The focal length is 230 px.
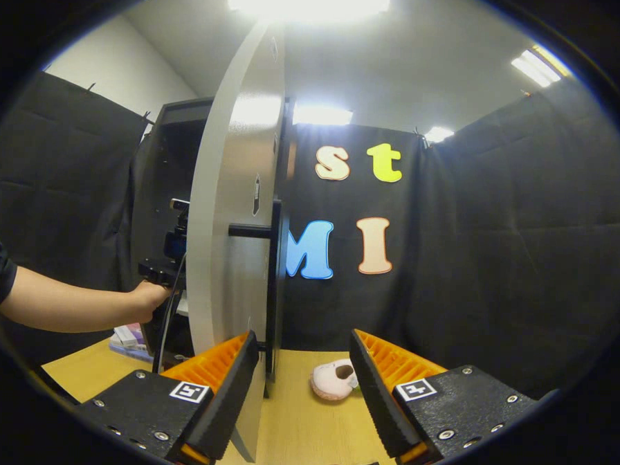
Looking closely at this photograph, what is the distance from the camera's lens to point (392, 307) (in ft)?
3.084

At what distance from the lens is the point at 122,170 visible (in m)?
0.547

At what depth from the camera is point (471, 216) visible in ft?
2.408

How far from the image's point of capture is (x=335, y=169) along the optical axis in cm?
109.6

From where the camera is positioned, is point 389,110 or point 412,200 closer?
point 412,200

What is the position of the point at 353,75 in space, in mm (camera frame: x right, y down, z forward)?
(286, -1110, 1028)

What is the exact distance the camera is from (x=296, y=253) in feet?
3.124

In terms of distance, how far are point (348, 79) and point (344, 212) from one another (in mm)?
994

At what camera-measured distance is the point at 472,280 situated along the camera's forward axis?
2.157 ft

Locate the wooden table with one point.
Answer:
(301, 416)

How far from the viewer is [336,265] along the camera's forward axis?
3.147ft

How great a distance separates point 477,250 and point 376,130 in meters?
0.945

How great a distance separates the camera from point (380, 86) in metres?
1.090

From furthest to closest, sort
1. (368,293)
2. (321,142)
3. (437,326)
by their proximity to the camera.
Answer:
(321,142) → (368,293) → (437,326)

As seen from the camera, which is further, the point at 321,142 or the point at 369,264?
the point at 321,142

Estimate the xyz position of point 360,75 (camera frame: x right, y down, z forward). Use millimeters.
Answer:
(324, -1111, 1015)

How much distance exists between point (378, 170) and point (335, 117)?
0.602 meters

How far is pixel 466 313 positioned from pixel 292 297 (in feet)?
2.395
